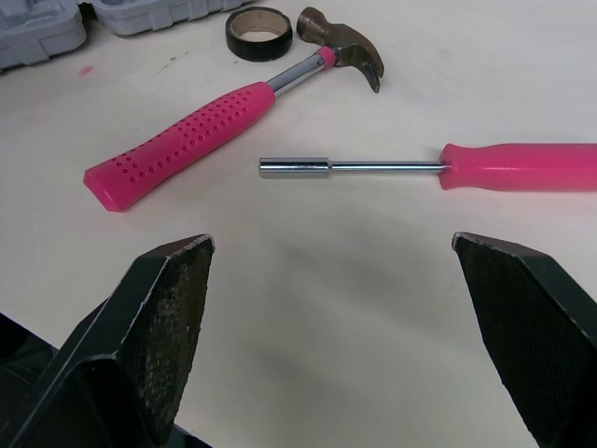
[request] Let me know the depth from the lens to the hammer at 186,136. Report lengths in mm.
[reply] Its depth is about 170 millimeters.
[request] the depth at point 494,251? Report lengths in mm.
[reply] It's roughly 80 millimeters from the lens.
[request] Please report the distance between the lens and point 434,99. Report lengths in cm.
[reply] I'd estimate 21.2 centimeters.
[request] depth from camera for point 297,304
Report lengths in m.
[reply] Around 0.141 meters.
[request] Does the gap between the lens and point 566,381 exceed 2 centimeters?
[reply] yes
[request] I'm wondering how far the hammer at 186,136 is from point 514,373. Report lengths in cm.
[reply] They're about 15.4 centimeters apart.
